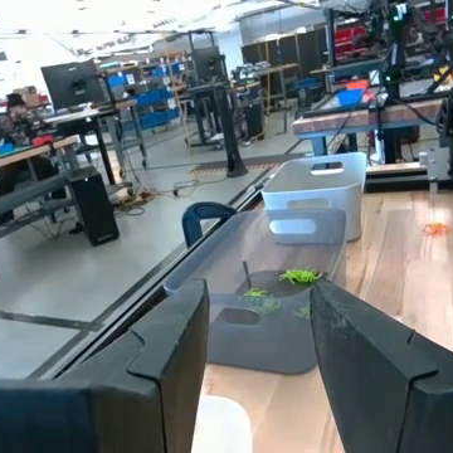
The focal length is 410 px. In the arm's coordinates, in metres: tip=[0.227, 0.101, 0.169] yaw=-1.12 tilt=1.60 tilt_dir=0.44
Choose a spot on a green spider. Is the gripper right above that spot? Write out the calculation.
Green spider: at (297, 276)
Spot straight below the gripper: below the image
Offset right in the image ≈ 0.041 m
Offset up in the image ≈ 0.346 m
Image right, in the arm's axes = (cos(yaw), sin(yaw)) = (cos(-1.12), sin(-1.12)) = (0.436, -0.900)
Image up, in the arm's axes = (-sin(yaw), cos(yaw)) = (0.900, 0.436)
Move = offset right × image right + offset up × image up = 0.041 × (0.436, -0.900) + 0.346 × (0.900, 0.436) = (0.329, 0.114) m
Goal = tip + move = (0.227, 0.101) + (0.329, 0.114) = (0.556, 0.215) m
Distance to move = √(0.329² + 0.114²) = 0.348 m
Lined up (within 0.02 m)? 0.348 ≥ 0.02, so no
